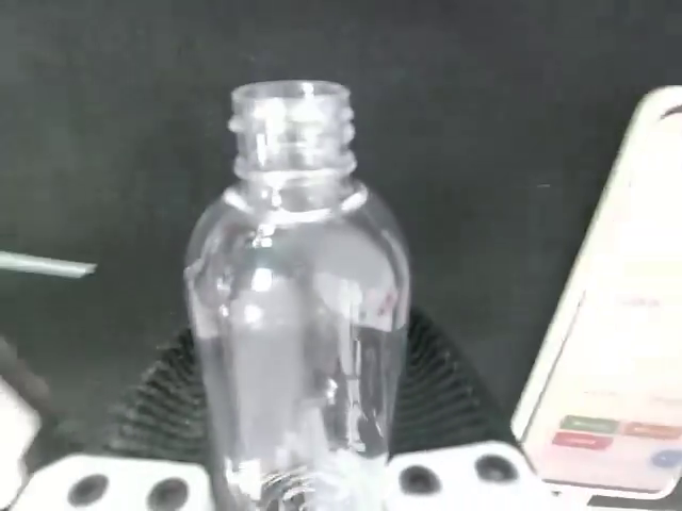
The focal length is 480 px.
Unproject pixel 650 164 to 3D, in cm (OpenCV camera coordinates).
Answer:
(9.2, -2.5, 14.1)

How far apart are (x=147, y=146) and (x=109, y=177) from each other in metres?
0.02

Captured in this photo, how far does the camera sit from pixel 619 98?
0.14 meters

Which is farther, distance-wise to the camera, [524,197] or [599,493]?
[599,493]

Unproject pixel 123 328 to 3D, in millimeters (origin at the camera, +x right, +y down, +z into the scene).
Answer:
(-79, 29, 181)

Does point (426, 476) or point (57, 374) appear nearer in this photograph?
point (426, 476)

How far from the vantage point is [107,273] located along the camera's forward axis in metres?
0.17

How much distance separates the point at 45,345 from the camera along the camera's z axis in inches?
7.36

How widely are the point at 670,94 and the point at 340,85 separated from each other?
3.61 inches

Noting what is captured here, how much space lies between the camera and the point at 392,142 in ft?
0.48

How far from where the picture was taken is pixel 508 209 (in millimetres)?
154

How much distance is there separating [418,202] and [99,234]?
10.7 centimetres

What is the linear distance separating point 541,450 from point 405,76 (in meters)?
0.16

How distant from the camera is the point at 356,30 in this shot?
0.432 feet

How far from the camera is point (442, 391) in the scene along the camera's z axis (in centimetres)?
9.8

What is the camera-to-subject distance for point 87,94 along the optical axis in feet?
0.47

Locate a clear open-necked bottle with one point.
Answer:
(298,276)
